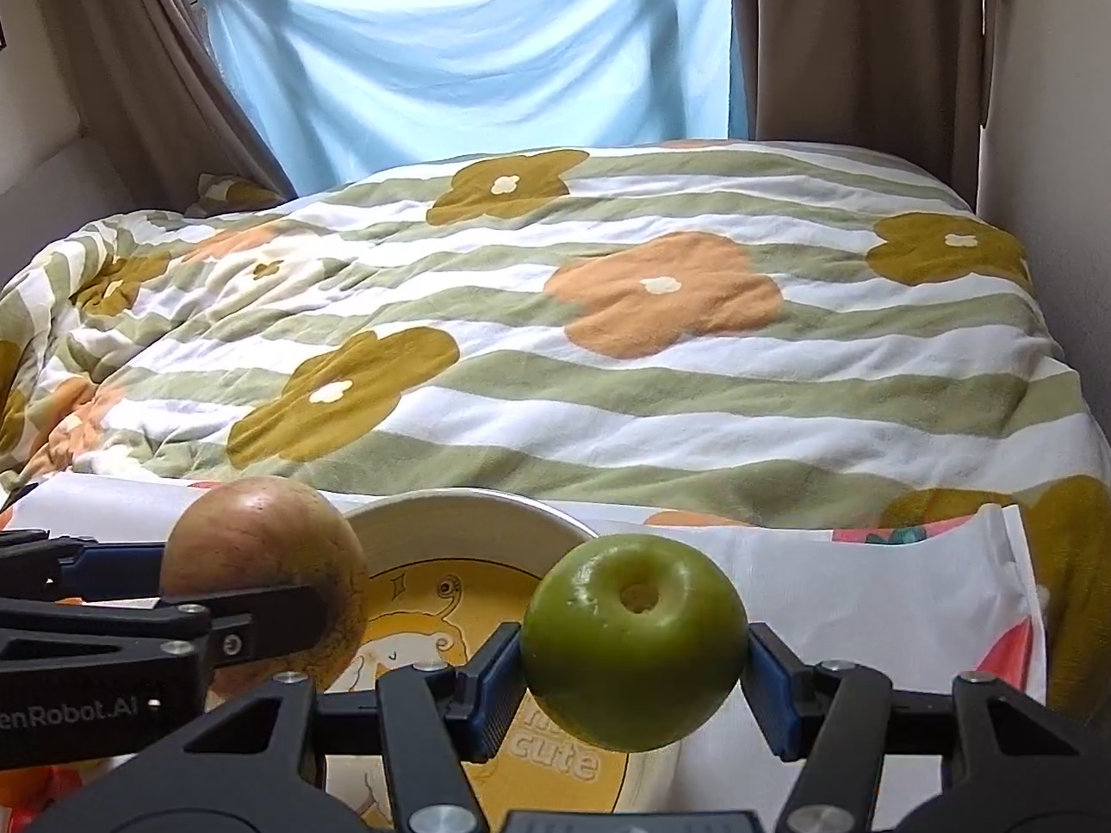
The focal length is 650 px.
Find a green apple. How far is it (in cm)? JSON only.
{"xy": [634, 638], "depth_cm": 11.5}
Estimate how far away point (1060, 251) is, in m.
0.803
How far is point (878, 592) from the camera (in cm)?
25.0
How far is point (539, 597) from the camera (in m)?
0.126
